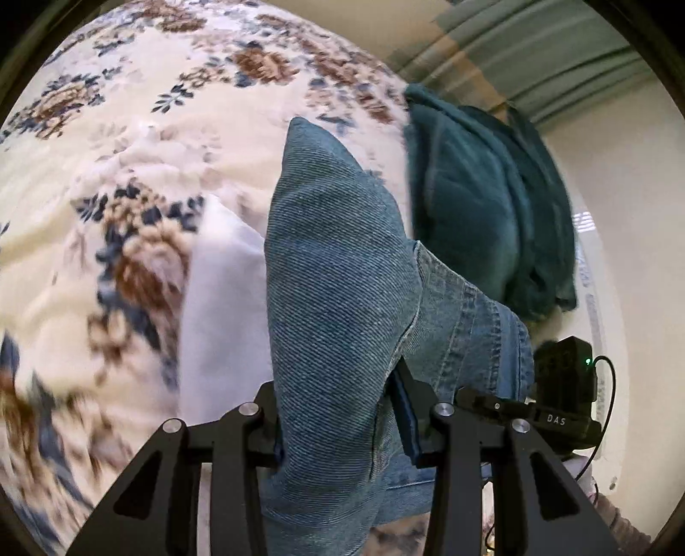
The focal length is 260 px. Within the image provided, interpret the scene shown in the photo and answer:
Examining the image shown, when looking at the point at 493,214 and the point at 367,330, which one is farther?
the point at 493,214

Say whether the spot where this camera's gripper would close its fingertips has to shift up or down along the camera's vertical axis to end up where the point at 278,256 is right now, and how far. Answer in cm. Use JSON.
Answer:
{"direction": "up", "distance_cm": 4.5}

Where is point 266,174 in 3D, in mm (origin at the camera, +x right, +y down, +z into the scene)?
(-112, -161, 345)

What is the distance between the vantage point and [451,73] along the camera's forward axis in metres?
0.80

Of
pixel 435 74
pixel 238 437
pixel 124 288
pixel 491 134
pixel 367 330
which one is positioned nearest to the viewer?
pixel 238 437

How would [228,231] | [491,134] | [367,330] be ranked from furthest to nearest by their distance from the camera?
[491,134] > [228,231] > [367,330]

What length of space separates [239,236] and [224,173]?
11.2 centimetres

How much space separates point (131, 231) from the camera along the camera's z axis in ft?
0.69

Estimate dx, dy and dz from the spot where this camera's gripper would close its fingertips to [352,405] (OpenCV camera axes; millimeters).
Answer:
(3, 5, -48)

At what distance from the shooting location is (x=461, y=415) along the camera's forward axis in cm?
7.0

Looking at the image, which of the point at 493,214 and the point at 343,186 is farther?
the point at 493,214

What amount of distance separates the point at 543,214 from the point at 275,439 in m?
0.74

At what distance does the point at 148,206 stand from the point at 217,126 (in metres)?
0.17

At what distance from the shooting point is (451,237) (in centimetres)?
48.0

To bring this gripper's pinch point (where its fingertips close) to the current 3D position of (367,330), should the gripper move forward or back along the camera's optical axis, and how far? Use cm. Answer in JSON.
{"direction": "back", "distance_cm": 4.5}

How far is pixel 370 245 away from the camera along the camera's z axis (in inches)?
3.60

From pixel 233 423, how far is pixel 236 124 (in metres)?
0.42

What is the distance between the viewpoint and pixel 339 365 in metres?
0.08

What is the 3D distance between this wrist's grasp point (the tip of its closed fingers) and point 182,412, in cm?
18.5

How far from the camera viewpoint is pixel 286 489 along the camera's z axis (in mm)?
76

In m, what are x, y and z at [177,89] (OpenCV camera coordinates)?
(-0.273, -0.323, 0.273)

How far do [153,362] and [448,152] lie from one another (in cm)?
65.3

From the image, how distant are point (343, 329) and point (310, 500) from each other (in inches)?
2.83

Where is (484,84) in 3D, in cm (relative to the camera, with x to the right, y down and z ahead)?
(65.4, -94.2, 81.7)

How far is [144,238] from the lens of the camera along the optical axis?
218 millimetres

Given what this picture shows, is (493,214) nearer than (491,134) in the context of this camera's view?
Yes

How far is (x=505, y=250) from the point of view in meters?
0.46
